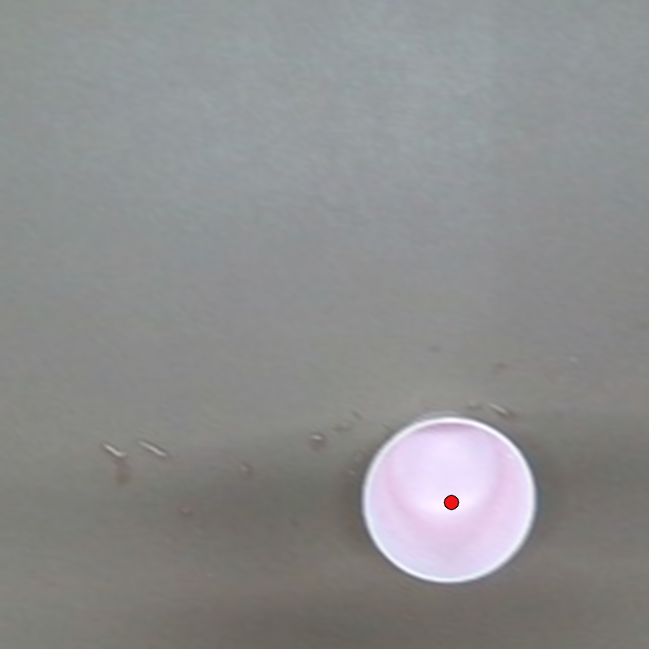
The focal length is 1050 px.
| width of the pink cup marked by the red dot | 83 millimetres |
